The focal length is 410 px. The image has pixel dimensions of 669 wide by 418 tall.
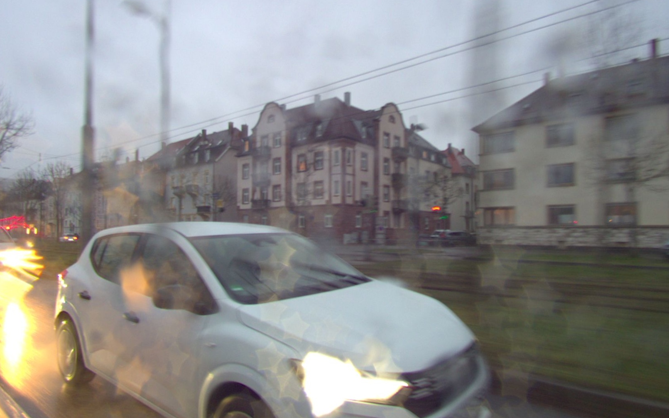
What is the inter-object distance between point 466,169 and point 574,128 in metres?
42.5

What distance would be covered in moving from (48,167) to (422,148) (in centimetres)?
4841

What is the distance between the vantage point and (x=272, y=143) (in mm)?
54048

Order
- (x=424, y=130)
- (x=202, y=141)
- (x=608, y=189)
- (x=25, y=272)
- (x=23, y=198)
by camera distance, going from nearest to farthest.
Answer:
1. (x=25, y=272)
2. (x=608, y=189)
3. (x=424, y=130)
4. (x=23, y=198)
5. (x=202, y=141)

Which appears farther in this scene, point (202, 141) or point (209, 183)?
point (202, 141)

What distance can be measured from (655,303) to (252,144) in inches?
2076

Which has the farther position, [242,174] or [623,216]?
[242,174]

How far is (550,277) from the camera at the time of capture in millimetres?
12028

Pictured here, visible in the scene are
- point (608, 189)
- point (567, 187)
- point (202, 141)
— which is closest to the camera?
point (608, 189)

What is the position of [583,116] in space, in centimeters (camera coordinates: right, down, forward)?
(1888, -687, 3278)

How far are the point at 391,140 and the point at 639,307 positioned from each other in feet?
160

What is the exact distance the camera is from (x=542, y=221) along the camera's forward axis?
3411 cm

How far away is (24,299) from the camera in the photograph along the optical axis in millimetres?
8179

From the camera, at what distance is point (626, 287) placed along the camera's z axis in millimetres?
9613

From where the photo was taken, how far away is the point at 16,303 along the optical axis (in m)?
7.70

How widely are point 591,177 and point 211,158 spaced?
4980cm

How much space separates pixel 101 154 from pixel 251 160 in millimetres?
21500

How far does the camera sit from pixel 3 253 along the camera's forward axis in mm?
11425

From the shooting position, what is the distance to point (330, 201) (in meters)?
47.7

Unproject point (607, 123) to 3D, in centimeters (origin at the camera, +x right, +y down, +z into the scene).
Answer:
(874, -267, 1389)

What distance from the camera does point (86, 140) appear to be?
1228 cm

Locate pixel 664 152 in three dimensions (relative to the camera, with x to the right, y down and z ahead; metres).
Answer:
(22.45, -3.71, 29.72)

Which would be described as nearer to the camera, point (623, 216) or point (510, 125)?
point (623, 216)
